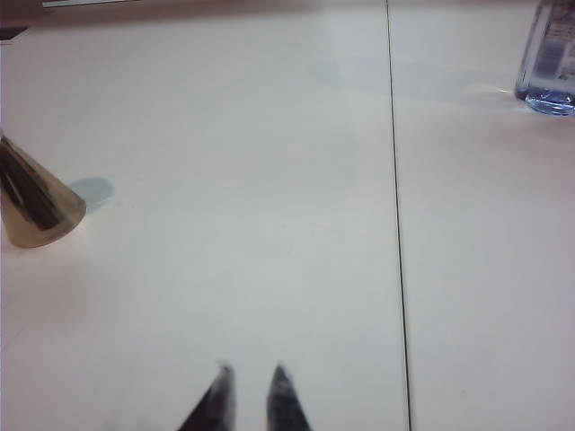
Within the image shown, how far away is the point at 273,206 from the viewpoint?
275 mm

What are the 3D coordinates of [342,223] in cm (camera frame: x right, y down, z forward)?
(3.2, 0.6, 25.7)

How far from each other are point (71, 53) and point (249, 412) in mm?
513

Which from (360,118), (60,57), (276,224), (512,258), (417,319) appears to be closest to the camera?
(417,319)

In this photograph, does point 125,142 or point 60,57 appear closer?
point 125,142

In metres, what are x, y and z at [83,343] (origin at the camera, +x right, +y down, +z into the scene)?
(-0.109, 0.067, 0.213)

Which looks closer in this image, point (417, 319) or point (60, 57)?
point (417, 319)

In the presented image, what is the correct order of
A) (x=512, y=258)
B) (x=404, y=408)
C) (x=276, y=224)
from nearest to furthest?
(x=404, y=408), (x=512, y=258), (x=276, y=224)

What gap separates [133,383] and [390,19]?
47.7cm

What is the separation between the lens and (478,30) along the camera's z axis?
0.45 m

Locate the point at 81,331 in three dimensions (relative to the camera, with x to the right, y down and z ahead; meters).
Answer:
(-0.112, 0.062, 0.218)

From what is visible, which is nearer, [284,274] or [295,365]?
[295,365]

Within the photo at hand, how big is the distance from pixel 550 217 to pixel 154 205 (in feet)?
0.83

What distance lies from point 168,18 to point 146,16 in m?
0.04

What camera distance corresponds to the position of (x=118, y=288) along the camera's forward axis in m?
0.24

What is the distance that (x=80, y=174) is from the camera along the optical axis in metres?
0.32

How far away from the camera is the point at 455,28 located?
456 mm

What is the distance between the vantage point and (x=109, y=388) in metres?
0.19

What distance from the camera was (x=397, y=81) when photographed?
0.38m

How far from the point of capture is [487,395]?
175 millimetres

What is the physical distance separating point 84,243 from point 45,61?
0.36m

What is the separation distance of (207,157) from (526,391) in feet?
0.83

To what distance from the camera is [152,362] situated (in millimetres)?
201
